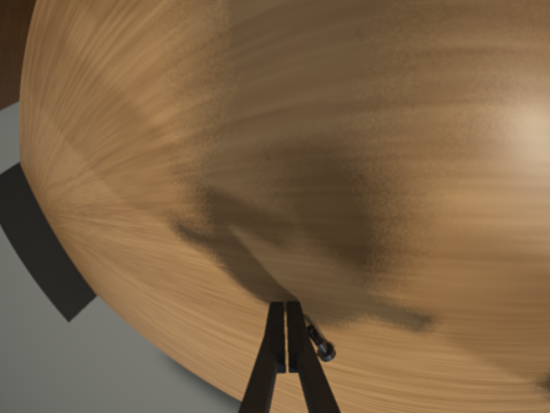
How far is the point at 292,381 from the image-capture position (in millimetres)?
186

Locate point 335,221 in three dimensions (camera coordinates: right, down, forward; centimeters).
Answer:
(1.9, 0.5, 8.0)

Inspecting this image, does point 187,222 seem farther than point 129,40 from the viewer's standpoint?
Yes

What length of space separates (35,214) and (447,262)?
4.132 feet

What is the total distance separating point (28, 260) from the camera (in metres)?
0.707

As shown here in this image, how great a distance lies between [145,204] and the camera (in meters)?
0.143

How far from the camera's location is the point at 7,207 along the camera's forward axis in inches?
25.09

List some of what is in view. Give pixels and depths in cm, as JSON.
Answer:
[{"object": "bolt", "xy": [324, 350], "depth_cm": 11.5}]

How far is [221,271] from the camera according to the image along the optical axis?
0.442 feet

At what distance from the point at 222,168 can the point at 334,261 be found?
5.3 cm

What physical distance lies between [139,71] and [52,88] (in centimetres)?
16.0

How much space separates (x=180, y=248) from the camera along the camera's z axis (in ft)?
0.481

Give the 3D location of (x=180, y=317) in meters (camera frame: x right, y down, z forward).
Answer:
(-0.101, 0.117, 0.242)

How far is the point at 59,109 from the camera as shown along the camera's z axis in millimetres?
159

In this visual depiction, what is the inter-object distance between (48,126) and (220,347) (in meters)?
0.308

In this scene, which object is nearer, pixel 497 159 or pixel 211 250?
pixel 497 159

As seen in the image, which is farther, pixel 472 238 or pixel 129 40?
pixel 129 40

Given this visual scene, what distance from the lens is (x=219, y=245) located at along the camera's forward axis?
0.122m
